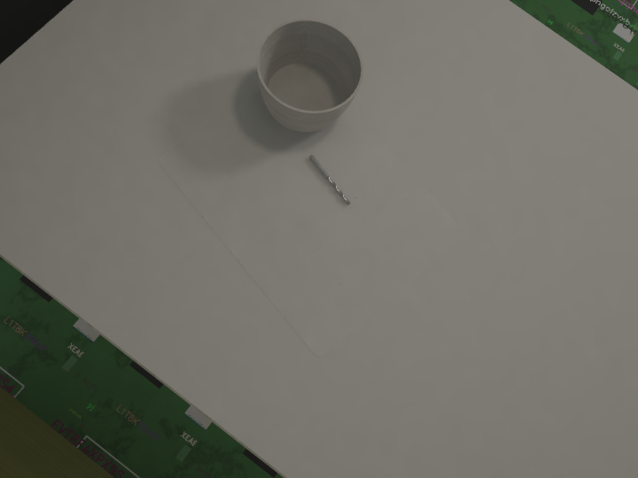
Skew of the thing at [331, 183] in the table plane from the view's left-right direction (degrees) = 52
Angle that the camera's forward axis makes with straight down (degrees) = 18
